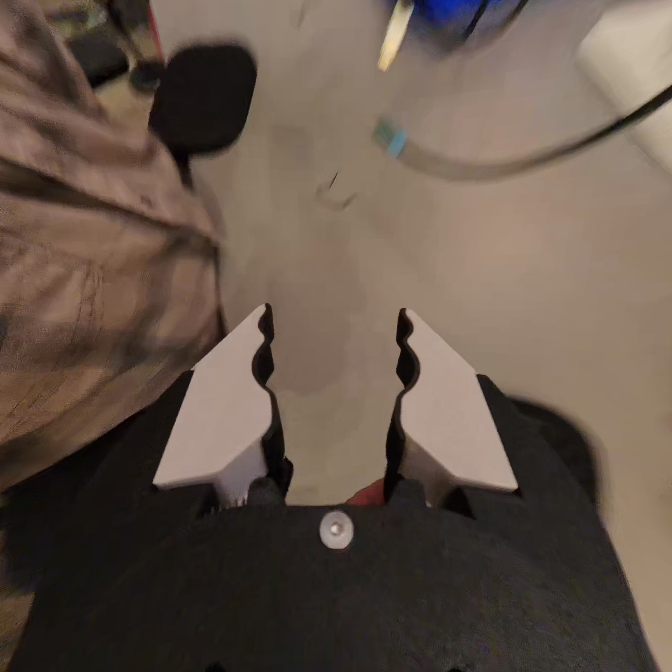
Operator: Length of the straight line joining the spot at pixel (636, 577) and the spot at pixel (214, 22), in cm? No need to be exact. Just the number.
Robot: 80
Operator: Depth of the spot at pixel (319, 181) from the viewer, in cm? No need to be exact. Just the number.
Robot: 33
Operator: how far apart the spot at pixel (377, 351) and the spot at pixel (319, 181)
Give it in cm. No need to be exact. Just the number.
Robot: 21
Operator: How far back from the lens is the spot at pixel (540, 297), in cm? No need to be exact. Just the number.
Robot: 27
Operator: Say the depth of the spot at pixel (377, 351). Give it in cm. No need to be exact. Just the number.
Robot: 27
